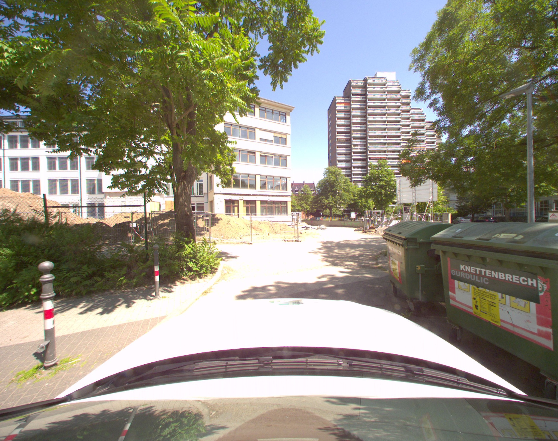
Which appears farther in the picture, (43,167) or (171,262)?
(43,167)

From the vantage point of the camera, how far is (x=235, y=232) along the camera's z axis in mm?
18804

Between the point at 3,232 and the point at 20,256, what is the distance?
2.11 ft

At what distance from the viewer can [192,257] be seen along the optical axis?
565 centimetres

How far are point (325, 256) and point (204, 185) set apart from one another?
3230cm

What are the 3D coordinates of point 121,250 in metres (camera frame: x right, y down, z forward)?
(-4.08, 0.77, 5.27)

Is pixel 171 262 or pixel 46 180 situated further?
pixel 46 180

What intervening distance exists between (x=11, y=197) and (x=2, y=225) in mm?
20716

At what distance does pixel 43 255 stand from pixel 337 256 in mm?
8600

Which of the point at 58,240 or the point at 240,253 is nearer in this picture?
the point at 58,240

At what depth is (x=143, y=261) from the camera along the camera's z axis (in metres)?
5.70

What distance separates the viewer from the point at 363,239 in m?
16.0

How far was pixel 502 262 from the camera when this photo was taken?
6.44 ft

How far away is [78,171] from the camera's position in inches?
1434

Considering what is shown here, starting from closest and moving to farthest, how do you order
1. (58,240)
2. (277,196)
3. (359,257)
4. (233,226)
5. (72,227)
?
1. (58,240)
2. (72,227)
3. (359,257)
4. (233,226)
5. (277,196)

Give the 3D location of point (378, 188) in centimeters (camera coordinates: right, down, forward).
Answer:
(1548, -494, 3395)

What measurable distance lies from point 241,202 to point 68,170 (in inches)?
1251

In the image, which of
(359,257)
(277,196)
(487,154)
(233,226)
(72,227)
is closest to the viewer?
(72,227)

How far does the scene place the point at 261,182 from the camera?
40.8 meters

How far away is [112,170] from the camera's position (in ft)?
42.0

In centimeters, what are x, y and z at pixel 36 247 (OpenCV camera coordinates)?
(-488, 55, 414)

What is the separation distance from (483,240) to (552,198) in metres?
55.4

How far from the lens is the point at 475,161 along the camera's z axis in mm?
9992
